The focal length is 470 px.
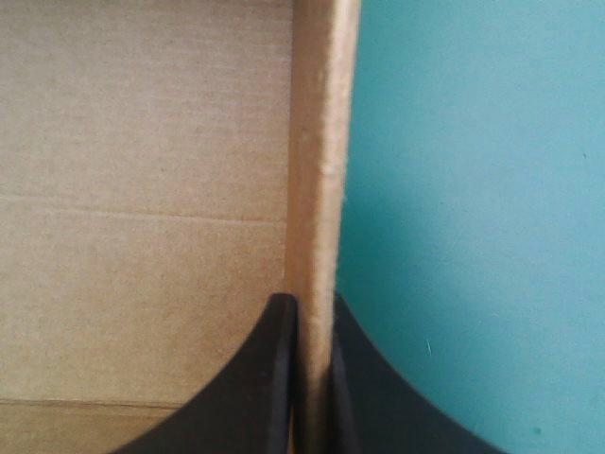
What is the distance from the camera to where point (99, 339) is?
200 mm

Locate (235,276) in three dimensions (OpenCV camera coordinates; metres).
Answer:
(-0.027, 0.030, 0.193)

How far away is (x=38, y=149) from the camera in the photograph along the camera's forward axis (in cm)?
18.5

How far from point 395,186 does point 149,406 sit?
0.685 ft

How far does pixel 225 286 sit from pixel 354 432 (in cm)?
13.5

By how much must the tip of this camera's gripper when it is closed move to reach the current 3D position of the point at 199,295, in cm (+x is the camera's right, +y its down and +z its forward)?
(-4.4, 0.6, 7.3)

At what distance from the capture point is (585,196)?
0.970 ft

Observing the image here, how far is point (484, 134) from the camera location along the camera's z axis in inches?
12.56

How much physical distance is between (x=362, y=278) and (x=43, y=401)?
0.656 ft

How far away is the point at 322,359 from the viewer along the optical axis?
9.2 centimetres

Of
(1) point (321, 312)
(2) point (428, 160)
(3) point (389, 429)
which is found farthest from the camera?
(2) point (428, 160)

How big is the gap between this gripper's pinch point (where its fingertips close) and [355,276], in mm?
209

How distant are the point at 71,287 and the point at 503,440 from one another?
0.851 feet

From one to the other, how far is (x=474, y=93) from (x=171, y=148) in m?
0.23

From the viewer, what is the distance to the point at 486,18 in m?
0.33

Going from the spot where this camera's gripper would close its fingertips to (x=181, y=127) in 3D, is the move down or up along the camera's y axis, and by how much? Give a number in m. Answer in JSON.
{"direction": "up", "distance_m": 0.062}

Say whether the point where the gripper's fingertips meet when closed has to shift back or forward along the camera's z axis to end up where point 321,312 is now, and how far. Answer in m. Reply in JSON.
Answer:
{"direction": "back", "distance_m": 0.028}

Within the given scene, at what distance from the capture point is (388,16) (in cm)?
35.2

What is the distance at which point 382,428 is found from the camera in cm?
6.5

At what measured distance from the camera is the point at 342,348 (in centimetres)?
9.1

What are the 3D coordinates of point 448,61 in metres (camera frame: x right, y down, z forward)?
(0.105, -0.102, 0.334)

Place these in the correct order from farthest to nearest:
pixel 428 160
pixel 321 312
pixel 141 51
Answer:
pixel 428 160 → pixel 141 51 → pixel 321 312

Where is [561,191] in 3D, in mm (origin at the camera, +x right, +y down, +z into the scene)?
(165, -9, 300)

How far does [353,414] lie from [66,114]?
0.538ft

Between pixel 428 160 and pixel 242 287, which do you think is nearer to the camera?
pixel 242 287

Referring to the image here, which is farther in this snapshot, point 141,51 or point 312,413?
point 141,51

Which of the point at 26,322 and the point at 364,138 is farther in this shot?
the point at 364,138
